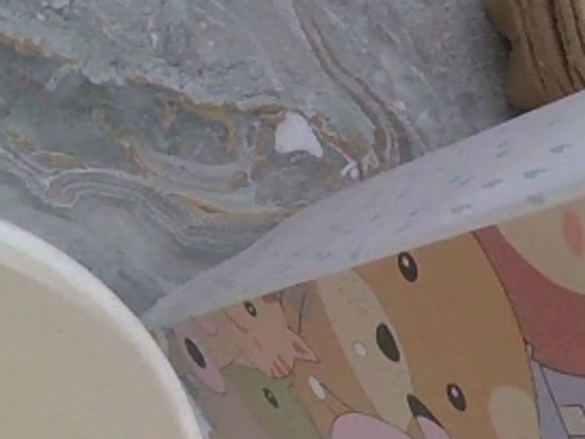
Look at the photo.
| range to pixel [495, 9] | 41.1 cm |
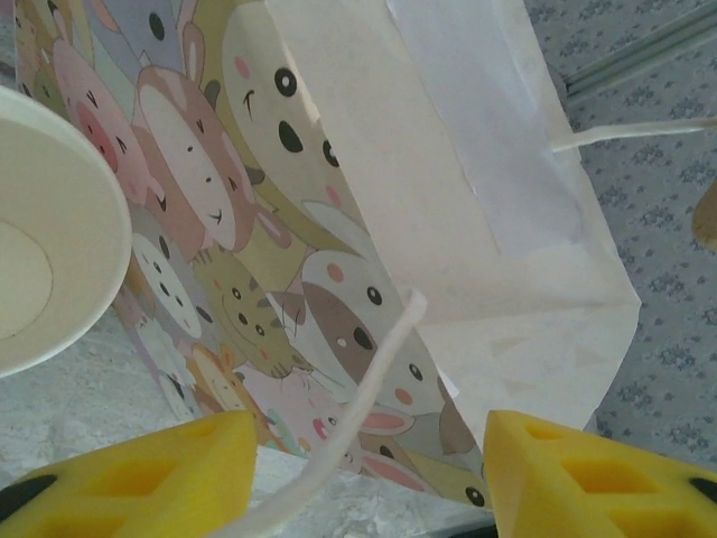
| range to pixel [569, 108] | 88.9 cm |
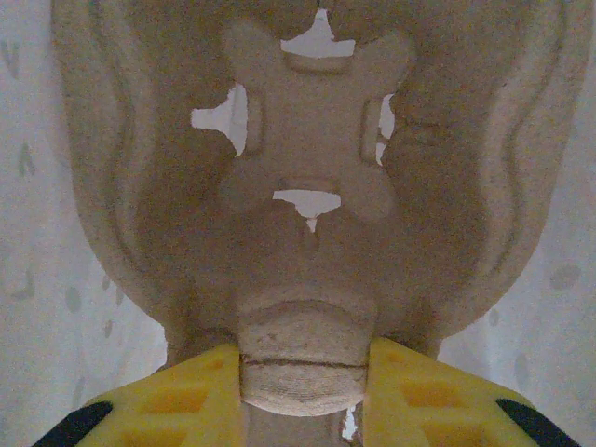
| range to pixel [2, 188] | 22.6 cm |
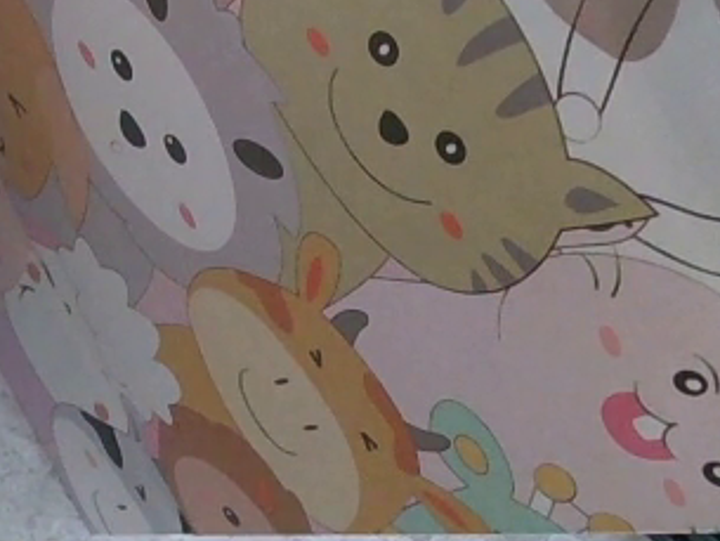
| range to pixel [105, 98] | 15.9 cm |
